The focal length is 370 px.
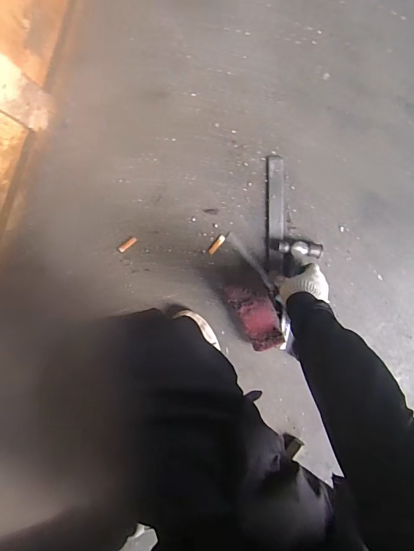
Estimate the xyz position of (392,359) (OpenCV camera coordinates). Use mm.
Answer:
(396, 180, 802)

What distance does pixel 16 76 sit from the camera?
1.727 ft

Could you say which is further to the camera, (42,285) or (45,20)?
(42,285)

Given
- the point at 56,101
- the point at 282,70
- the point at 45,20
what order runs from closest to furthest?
the point at 45,20, the point at 56,101, the point at 282,70

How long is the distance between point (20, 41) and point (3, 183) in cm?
21.7

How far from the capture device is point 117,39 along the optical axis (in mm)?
670

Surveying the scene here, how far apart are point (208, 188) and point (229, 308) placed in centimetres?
24.8

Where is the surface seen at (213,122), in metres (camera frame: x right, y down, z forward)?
(0.012, -0.298, 0.728)

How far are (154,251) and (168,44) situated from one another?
0.388 meters

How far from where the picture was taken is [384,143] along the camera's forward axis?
29.04 inches

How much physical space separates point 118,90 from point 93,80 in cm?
4.6

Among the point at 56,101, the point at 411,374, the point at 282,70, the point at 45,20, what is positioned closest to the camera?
the point at 45,20

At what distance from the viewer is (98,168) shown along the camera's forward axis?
28.49 inches

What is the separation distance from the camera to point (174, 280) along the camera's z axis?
30.50 inches

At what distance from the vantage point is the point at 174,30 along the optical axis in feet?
2.255

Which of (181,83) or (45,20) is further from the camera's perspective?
(181,83)

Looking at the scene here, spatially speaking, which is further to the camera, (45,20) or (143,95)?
(143,95)

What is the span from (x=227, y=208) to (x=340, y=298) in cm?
30.5

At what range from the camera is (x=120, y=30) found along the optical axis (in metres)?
0.668

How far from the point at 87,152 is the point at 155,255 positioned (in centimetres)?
23.6

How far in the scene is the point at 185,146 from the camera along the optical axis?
28.93 inches

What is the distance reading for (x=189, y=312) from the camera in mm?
767

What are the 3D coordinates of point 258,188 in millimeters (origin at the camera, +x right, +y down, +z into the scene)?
(103, -174, 750)
